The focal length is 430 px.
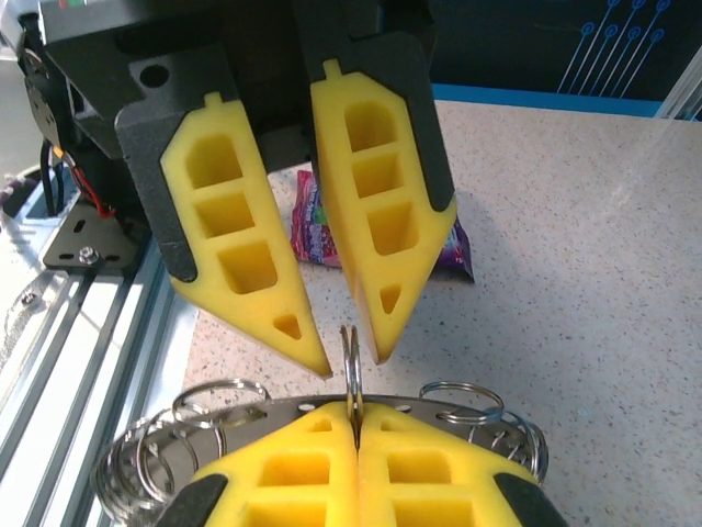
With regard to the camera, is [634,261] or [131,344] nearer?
[131,344]

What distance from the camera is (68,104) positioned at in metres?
0.295

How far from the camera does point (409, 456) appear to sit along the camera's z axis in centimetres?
7.1

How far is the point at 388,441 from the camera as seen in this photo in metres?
0.073

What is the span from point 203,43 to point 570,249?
411mm

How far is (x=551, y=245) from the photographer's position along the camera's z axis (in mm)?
422

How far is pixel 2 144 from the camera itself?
444 millimetres

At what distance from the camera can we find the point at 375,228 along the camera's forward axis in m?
0.099

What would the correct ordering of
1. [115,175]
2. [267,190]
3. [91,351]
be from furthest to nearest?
[115,175] → [91,351] → [267,190]

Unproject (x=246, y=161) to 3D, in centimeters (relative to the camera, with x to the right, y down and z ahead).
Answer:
(-2.3, -2.2, 9.1)

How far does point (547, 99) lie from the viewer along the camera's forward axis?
67.4 centimetres

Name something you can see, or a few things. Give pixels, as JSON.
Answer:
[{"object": "flat dark grey keyring", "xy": [433, 402]}]

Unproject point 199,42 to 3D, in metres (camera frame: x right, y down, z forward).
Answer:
(-0.034, -0.051, 0.095)

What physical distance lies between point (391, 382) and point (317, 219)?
154 mm

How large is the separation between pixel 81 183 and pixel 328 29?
34.0cm

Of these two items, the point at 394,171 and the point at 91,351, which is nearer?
the point at 394,171

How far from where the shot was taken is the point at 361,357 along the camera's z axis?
0.316 meters
